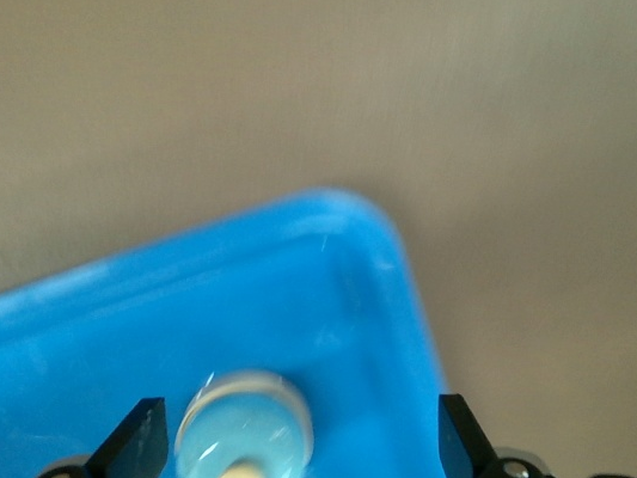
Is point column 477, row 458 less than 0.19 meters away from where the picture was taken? Yes.
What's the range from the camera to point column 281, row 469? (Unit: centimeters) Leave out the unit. 20.5
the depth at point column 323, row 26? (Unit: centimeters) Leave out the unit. 21.0
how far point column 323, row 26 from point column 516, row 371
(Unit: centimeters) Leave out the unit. 20.0
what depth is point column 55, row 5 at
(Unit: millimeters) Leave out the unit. 201
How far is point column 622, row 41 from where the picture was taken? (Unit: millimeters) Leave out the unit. 220
